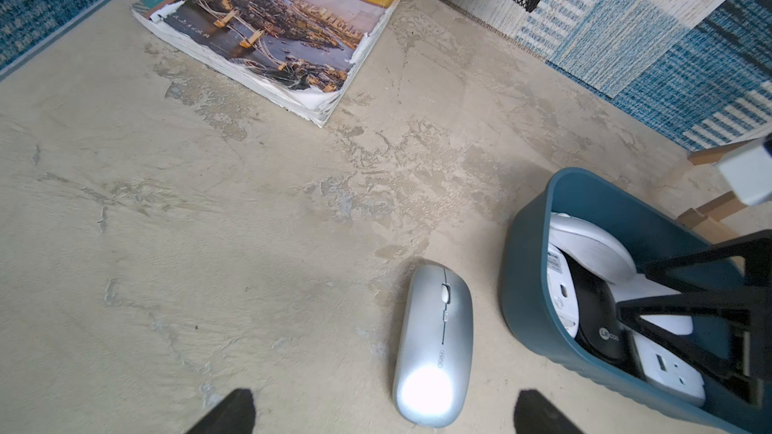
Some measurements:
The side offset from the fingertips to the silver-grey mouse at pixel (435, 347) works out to 32 millimeters to the right.
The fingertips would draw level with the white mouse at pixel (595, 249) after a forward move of 167 millimeters.
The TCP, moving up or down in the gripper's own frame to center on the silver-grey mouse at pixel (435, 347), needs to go 68 millimeters down.
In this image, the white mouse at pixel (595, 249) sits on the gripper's right.
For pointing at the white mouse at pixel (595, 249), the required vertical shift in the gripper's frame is down.
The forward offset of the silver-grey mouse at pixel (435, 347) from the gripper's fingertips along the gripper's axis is 88 millimeters.
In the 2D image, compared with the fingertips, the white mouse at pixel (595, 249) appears higher.
